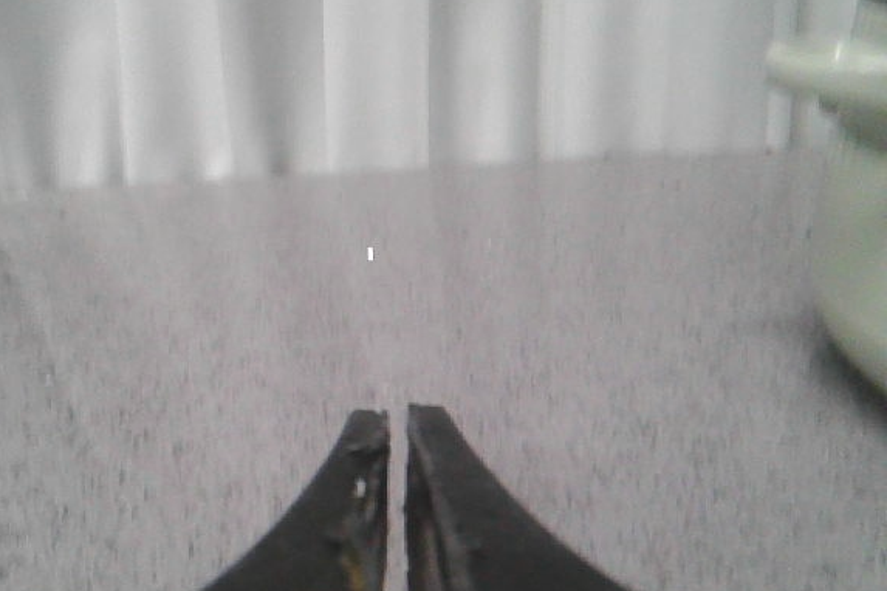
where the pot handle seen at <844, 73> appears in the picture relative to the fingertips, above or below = above
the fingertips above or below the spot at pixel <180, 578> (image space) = above
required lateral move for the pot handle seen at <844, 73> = right
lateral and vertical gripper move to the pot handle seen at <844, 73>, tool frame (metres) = right: 0.133, up: 0.050
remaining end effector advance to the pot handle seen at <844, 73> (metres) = 0.131
